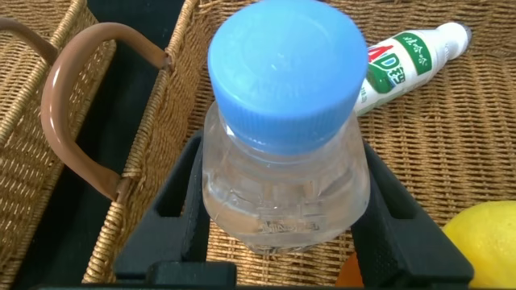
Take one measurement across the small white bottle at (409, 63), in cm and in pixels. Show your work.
Actual size ≈ 4.8 cm
Edges: (395, 35), (420, 85)
Size in pixels = √((420 - 395)² + (85 - 35)²) = 56 px
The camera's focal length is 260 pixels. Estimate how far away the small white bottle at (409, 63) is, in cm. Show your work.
Depth = focal length × actual size / size in pixels = 260 × 4.8 / 56 = 22.3 cm
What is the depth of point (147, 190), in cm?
18.8
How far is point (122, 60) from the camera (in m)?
0.31
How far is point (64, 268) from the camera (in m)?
0.21
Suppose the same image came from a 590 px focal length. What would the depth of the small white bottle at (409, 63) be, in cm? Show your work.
Depth = focal length × actual size / size in pixels = 590 × 4.8 / 56 = 50.6 cm
